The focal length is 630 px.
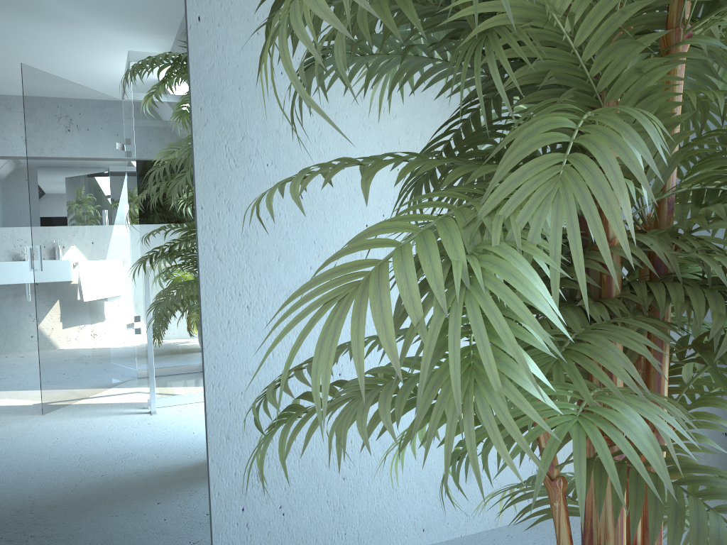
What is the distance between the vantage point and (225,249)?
1.68 metres

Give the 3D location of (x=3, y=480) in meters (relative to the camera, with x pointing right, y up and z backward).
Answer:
(-0.86, -0.50, -1.50)

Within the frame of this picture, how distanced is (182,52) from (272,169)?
376mm

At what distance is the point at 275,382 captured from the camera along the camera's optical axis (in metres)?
0.85

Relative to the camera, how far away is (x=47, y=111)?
59.8 inches

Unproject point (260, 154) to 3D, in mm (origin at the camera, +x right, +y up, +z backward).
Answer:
(-279, 321, -1711)

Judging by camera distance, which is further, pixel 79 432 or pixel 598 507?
pixel 79 432

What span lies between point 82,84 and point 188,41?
29 centimetres

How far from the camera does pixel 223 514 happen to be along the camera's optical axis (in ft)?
5.57

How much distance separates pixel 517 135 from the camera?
1.98 ft

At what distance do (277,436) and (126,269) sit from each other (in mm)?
609

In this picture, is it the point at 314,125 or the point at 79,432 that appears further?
the point at 314,125

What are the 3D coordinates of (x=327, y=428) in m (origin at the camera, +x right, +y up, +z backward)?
(-0.10, -0.45, -1.81)

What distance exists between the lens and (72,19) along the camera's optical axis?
1535 mm

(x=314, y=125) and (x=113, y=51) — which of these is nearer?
(x=113, y=51)

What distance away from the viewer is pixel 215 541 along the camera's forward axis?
169 centimetres

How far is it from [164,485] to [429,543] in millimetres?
835

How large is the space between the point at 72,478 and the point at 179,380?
343mm

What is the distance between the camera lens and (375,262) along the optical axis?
1.82ft

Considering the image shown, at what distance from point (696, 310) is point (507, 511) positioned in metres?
1.58

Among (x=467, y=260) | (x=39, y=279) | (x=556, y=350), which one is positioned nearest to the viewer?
(x=556, y=350)

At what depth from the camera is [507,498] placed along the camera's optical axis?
6.77 feet

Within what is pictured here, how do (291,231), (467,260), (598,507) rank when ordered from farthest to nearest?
1. (291,231)
2. (598,507)
3. (467,260)
